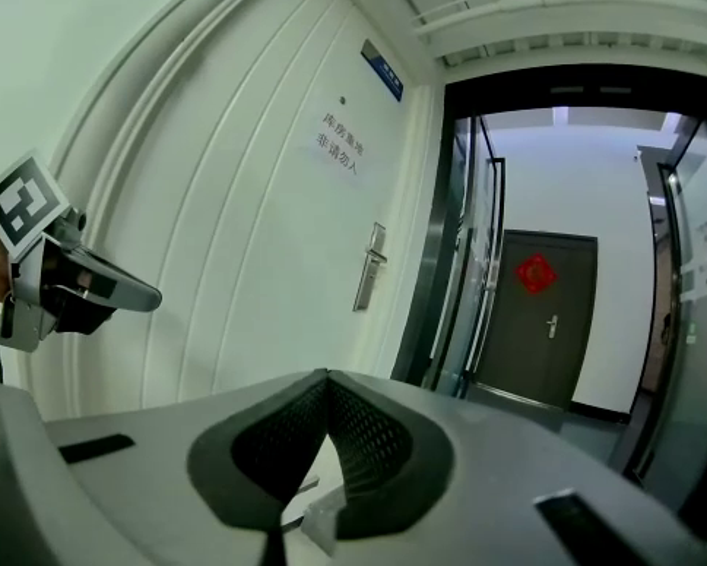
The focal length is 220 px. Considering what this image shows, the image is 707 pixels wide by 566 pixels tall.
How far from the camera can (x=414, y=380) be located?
1079 millimetres

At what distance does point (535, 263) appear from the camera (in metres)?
2.835

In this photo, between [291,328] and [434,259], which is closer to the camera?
[291,328]

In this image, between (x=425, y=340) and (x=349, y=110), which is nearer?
(x=349, y=110)

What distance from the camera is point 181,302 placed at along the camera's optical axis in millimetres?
357

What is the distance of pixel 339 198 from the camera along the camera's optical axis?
0.644 meters

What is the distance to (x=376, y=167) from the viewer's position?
760mm

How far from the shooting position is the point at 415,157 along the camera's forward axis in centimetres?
90.9

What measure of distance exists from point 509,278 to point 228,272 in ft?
12.188

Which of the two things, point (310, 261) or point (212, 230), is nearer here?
point (212, 230)

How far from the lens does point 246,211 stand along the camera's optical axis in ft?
1.421

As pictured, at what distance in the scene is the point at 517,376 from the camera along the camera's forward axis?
2.721 meters

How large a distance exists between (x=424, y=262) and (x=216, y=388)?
984 mm

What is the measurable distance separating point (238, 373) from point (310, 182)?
1.733ft

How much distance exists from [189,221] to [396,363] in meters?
1.007

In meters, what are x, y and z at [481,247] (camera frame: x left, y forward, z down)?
(-0.878, 1.415, -0.229)

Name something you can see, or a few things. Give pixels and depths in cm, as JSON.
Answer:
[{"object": "red ornament", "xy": [535, 271], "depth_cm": 282.4}]

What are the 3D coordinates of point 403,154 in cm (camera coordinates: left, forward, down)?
(-23.6, 89.5, -57.0)
